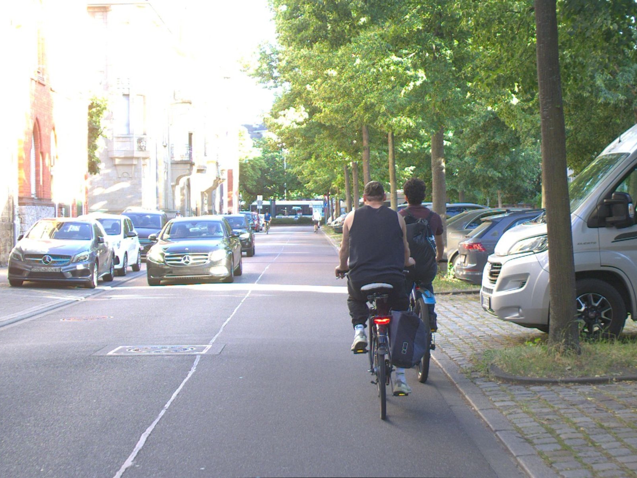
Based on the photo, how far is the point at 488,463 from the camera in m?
8.23

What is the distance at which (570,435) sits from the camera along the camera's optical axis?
895cm

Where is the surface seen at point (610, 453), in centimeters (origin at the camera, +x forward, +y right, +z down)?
(822, 176, 129)

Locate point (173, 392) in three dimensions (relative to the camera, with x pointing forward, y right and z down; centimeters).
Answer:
(1125, -119, 125)

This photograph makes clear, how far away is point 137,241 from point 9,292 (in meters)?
8.97

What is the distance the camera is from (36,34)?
38690 mm

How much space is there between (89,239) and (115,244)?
1190 millimetres

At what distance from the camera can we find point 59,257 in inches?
1094

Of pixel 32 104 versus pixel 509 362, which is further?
pixel 32 104

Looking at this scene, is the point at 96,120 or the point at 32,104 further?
the point at 96,120

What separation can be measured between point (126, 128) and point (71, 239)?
4022 centimetres

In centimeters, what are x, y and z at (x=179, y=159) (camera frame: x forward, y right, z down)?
(7702, -783, -445)

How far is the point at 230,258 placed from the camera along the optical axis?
96.4 ft

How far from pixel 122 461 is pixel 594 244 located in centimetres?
701

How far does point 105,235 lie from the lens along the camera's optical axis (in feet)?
95.1

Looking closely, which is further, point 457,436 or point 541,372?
point 541,372

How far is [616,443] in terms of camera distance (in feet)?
27.9

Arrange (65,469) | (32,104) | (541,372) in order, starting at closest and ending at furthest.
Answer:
(65,469) < (541,372) < (32,104)

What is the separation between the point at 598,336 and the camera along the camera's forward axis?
45.3 ft

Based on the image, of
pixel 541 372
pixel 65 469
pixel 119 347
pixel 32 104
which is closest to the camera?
pixel 65 469

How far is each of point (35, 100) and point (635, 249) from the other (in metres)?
27.4

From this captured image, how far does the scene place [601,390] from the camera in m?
10.8

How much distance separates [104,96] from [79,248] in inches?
1189
